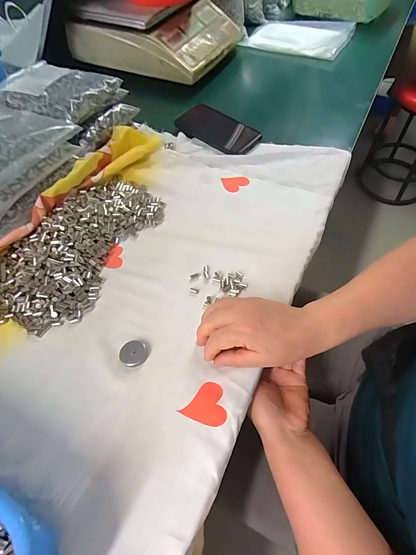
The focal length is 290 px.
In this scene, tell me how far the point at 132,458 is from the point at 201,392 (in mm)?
86

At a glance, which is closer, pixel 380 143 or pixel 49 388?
pixel 49 388

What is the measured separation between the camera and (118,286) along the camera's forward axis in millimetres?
394

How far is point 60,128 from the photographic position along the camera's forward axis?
453 millimetres

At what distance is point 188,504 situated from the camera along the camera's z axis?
9.51 inches

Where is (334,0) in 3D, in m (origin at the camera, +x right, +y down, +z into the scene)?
(0.353, -0.746, 0.820)

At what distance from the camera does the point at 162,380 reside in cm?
31.1

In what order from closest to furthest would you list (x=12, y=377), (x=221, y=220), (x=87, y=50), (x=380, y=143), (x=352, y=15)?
(x=12, y=377)
(x=221, y=220)
(x=87, y=50)
(x=352, y=15)
(x=380, y=143)

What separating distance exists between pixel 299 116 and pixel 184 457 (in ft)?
2.884

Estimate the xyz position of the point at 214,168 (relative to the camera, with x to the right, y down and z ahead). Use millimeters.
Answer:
(16, -181, 514)

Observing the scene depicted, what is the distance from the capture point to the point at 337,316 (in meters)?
0.274

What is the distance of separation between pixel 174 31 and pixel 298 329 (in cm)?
70.5

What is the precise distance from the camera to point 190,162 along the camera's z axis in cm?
51.9

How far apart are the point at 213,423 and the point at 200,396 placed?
3.0cm

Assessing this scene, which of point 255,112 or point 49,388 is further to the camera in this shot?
point 255,112

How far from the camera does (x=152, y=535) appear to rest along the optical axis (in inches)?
9.12

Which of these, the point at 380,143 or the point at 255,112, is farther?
the point at 380,143

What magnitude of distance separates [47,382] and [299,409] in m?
0.277

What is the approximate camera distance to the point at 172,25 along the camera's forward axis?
668 millimetres

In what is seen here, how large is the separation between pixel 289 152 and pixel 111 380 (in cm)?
45.8

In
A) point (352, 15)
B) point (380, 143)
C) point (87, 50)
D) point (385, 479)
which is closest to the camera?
point (385, 479)

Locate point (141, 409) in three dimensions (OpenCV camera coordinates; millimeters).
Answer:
(-67, 138, 295)

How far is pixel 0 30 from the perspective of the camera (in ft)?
2.779
